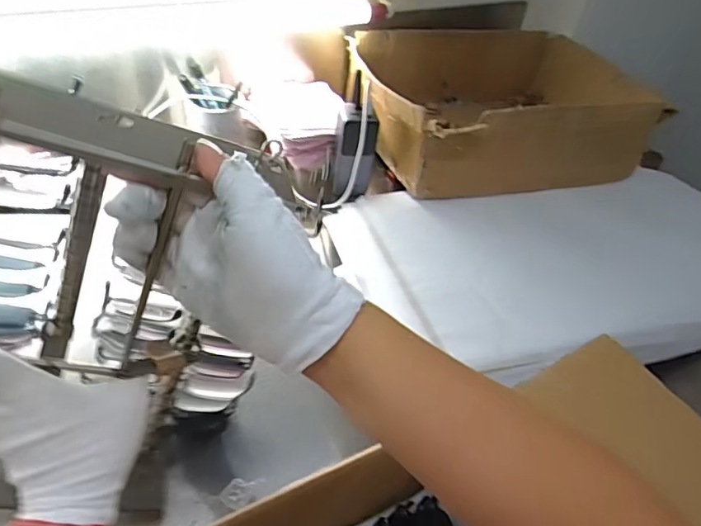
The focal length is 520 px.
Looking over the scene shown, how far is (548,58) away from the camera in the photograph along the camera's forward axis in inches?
41.12

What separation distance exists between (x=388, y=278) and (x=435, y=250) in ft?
0.266

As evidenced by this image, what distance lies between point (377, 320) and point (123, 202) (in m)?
0.140

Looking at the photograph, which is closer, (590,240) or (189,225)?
(189,225)

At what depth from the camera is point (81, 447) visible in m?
0.292

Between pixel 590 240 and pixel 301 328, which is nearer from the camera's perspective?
pixel 301 328

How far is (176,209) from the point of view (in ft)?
0.903

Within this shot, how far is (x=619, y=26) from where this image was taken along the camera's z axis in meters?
1.411

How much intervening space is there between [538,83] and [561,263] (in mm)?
536

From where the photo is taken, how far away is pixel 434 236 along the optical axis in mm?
721

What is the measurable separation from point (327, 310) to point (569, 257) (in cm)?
55.4

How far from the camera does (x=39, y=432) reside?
284mm

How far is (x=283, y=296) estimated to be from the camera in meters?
0.250

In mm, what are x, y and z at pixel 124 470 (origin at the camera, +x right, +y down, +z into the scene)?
(-138, 126, 309)

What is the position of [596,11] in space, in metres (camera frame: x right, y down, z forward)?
(0.679, -0.695, 1.457)

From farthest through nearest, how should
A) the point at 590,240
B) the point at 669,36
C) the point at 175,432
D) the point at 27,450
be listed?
the point at 669,36, the point at 590,240, the point at 175,432, the point at 27,450

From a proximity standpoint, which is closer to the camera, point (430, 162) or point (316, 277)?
point (316, 277)

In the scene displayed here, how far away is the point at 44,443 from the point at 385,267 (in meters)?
0.463

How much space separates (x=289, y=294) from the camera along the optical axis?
0.250m

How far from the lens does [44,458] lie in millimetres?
287

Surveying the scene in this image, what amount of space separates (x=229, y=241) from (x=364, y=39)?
2.496 feet

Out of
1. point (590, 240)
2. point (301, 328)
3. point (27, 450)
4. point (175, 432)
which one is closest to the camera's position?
point (301, 328)

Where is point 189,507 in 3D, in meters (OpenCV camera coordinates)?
(-0.202, 0.305, 0.638)
